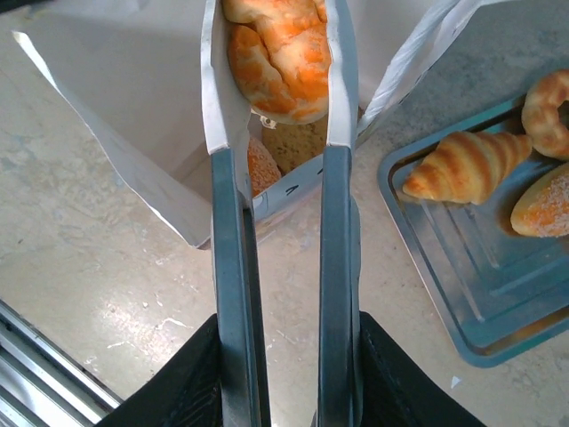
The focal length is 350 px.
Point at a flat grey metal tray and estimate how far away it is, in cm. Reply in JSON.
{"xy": [471, 294], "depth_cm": 39.2}
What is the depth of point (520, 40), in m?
0.43
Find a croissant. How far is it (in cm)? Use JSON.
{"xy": [467, 165], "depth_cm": 35.9}
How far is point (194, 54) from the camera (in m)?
0.23
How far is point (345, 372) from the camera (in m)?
0.08
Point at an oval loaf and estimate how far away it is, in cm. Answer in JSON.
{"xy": [542, 203], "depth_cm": 36.3}
